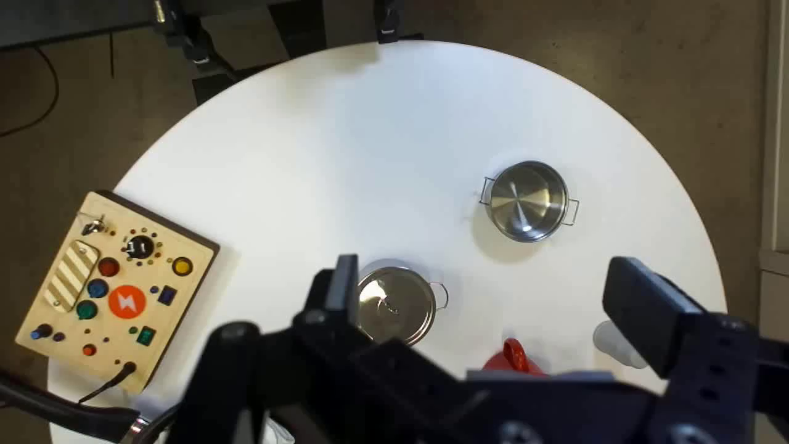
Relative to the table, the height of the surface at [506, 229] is 3.0 cm.
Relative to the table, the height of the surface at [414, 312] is 7.3 cm.
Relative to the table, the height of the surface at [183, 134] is 0.0 cm.
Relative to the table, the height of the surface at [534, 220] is 2.3 cm.
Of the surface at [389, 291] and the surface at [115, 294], the surface at [115, 294] is lower.
